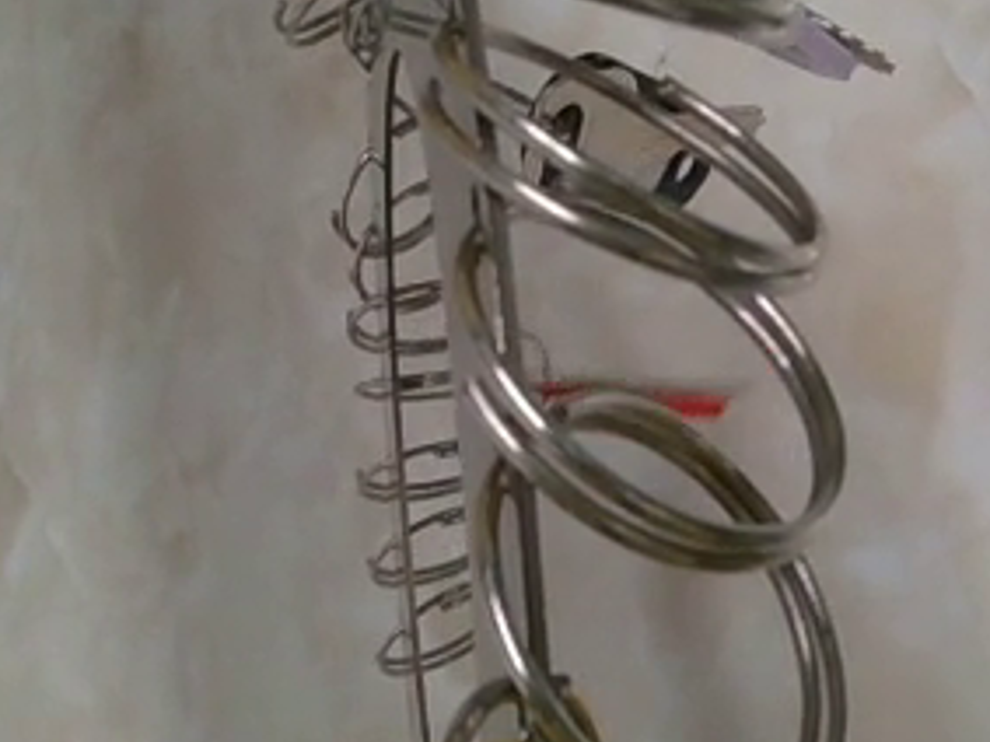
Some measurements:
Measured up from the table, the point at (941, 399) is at 0.0 centimeters.
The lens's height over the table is 24.4 centimeters.
